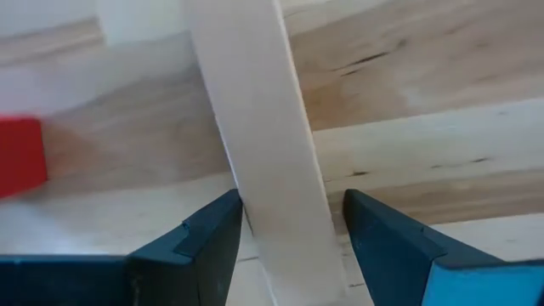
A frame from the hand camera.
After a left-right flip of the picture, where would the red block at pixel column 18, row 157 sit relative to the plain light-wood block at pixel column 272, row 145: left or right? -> right
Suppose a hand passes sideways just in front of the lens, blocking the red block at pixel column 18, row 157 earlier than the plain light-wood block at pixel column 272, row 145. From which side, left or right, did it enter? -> left
